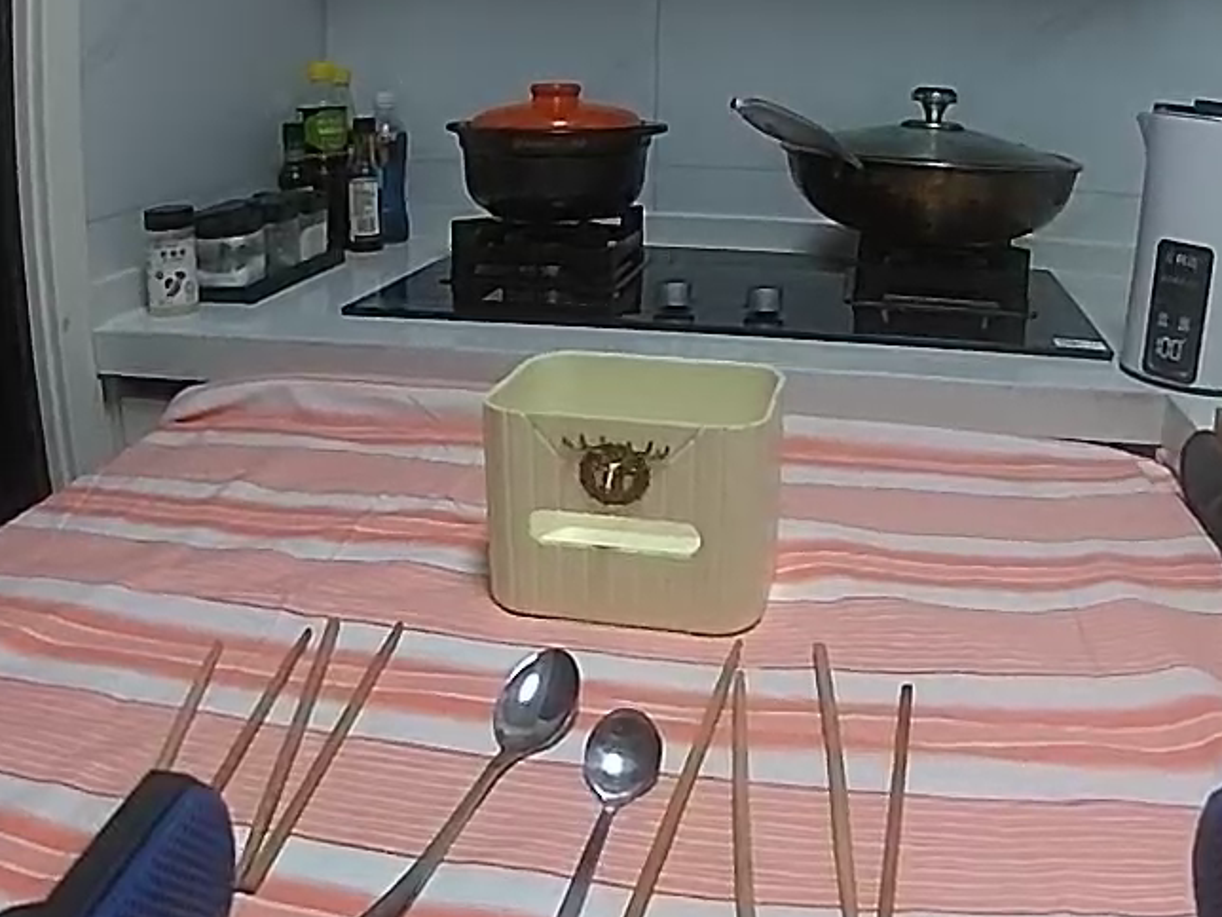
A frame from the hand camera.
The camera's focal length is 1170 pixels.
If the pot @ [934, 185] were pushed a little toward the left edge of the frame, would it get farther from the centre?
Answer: No.
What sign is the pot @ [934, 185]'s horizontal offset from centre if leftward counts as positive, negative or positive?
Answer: Negative.
